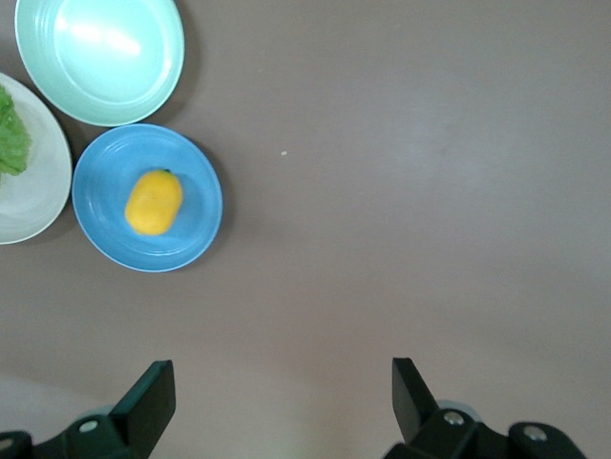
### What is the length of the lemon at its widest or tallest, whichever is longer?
85mm

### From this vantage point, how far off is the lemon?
447mm

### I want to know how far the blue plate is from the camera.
488mm

